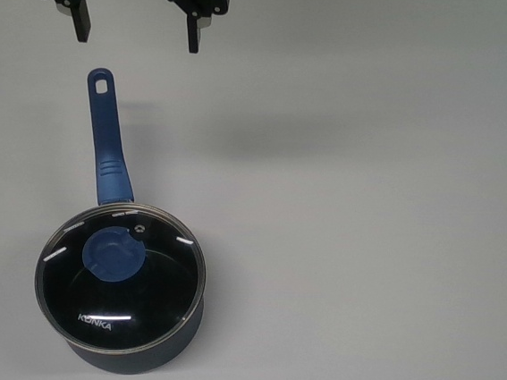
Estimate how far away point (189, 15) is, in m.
0.62
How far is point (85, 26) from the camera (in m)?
0.66
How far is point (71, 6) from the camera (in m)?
0.63
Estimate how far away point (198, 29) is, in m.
0.64
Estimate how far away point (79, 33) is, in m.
0.65
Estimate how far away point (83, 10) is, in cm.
64.4
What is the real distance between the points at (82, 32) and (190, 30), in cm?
9.1
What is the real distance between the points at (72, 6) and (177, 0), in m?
0.09
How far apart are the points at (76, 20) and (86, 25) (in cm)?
1.9
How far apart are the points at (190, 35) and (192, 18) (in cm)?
1.9
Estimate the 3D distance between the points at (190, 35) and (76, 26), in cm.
9.2
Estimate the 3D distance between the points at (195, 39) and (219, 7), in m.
0.04
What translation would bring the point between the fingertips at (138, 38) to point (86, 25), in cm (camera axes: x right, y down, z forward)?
-4.2, -0.9, -0.6
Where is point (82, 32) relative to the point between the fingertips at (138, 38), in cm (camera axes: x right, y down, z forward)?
-4.3, -0.2, -1.2
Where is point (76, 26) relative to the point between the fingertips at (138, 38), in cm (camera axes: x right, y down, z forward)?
-4.7, -0.4, -2.0
